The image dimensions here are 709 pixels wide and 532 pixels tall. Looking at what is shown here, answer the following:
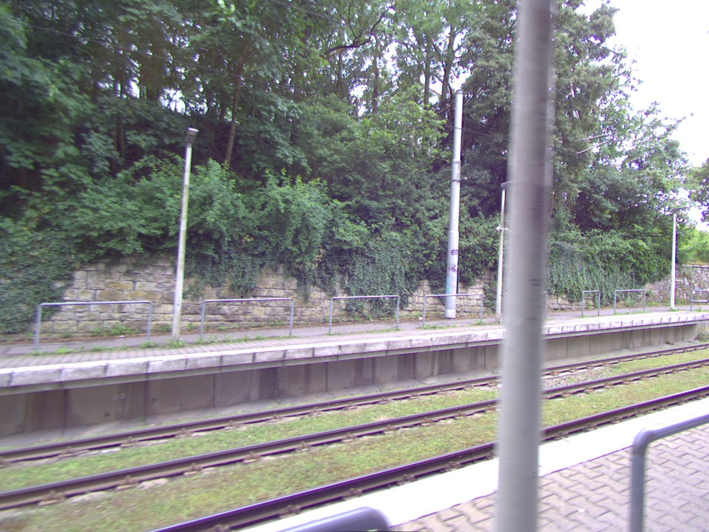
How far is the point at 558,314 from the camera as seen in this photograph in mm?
15093

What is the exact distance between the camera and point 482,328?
37.6 feet

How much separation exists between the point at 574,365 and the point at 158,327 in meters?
11.1

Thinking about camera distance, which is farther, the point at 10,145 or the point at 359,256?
the point at 359,256

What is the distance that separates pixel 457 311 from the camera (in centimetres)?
1545

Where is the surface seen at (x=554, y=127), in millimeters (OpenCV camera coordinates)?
(587, -390, 1249)

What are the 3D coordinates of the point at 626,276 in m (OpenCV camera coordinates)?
(13.19, 0.47, 20.36)

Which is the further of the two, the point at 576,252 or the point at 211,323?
the point at 576,252

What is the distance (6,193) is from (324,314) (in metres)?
8.25

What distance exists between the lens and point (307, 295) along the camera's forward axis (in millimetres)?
12922

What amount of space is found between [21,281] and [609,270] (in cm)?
2138

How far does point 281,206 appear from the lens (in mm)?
12587

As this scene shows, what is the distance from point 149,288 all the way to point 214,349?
10.8 ft

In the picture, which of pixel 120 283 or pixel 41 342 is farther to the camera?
pixel 120 283

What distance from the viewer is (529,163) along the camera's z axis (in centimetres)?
109

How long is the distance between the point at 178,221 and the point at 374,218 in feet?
19.8

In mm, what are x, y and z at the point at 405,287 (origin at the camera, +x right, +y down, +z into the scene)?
(1706, 690, 14479)

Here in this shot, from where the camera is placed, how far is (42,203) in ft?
35.1

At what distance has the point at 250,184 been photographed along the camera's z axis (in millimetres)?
13351

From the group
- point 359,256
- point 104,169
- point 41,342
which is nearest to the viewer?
point 41,342

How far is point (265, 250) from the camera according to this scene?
12.4m

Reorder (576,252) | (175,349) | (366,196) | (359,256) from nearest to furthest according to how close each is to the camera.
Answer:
(175,349), (359,256), (366,196), (576,252)

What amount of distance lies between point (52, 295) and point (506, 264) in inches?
452
